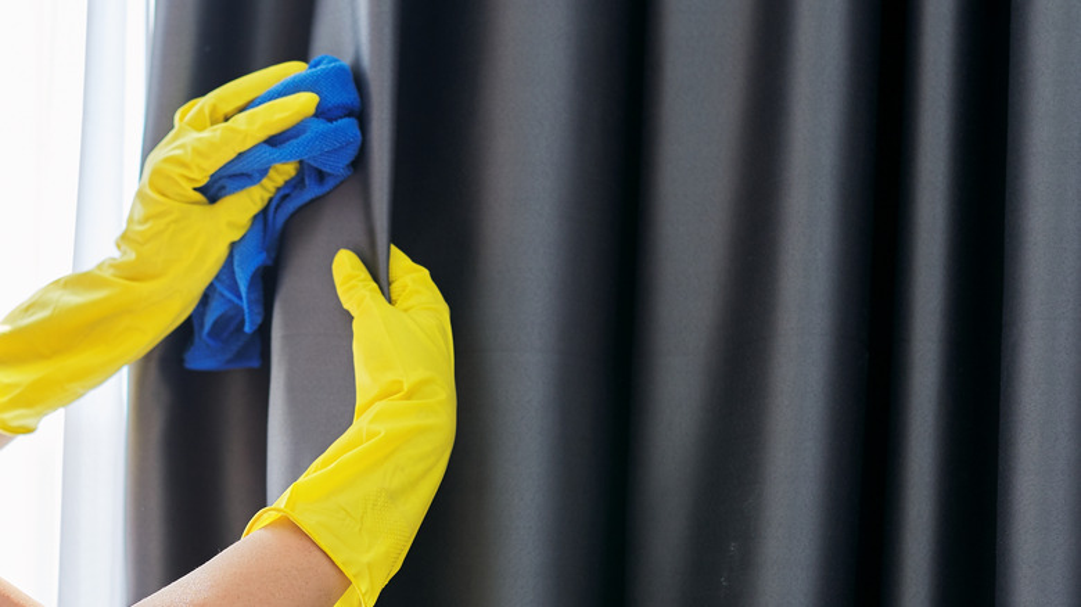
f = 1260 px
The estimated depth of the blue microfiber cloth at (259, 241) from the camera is eighty-five centimetres.
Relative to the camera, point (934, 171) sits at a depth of seventy-six centimetres.
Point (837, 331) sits seventy-seven centimetres from the camera.
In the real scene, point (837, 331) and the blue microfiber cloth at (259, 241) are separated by thirty-eight centimetres, point to point.
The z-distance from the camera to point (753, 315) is eighty-one centimetres.
